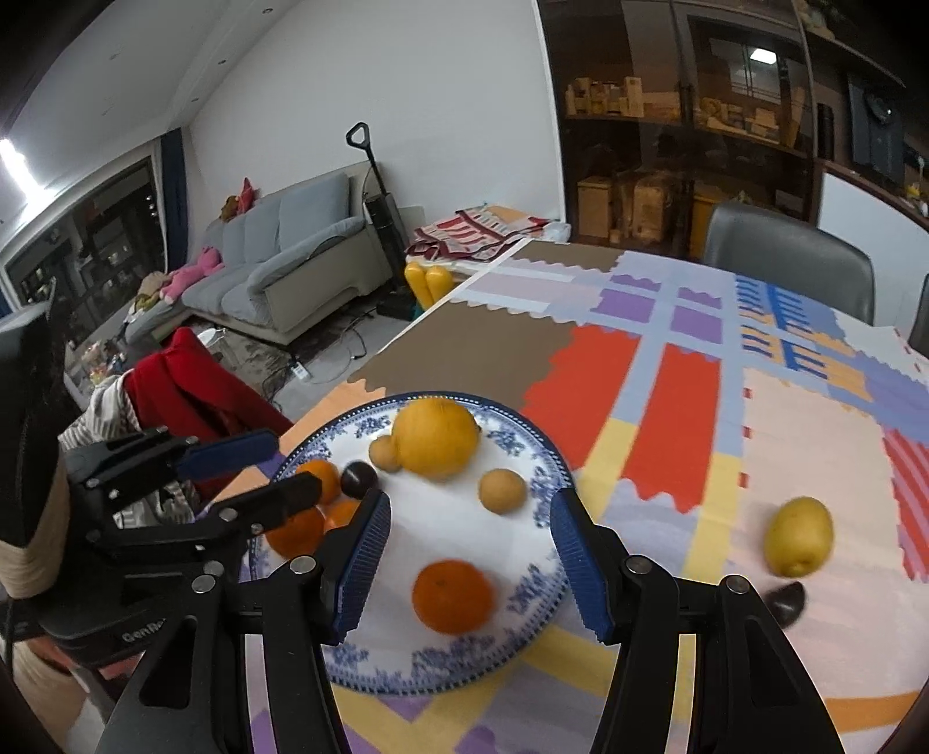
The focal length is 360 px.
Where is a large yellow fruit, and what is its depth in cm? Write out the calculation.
Pixel: (436, 437)
Edge pixels: (393, 421), (476, 453)
Size in the image = √((476 - 393)² + (453 - 421)²) = 89 px
True size ≈ 5.2 cm
Distance = focal length · true size / size in the image = 360 · 5.2 / 89 = 21.0 cm
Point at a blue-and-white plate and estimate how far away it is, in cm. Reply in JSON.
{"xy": [523, 633], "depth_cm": 14.4}
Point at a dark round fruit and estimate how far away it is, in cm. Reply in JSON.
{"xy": [359, 479], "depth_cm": 21.4}
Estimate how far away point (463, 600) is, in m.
0.144
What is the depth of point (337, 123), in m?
1.532
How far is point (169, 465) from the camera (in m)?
0.118
